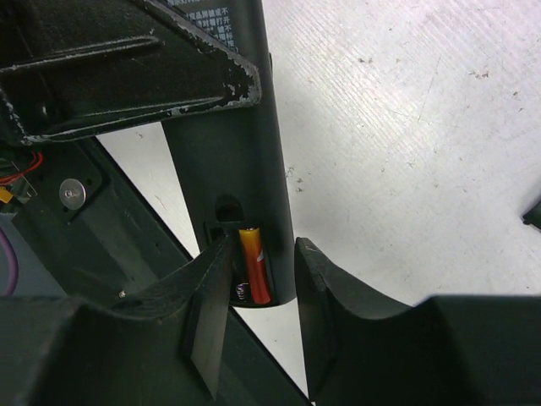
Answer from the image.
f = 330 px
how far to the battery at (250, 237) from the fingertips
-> 0.3in.
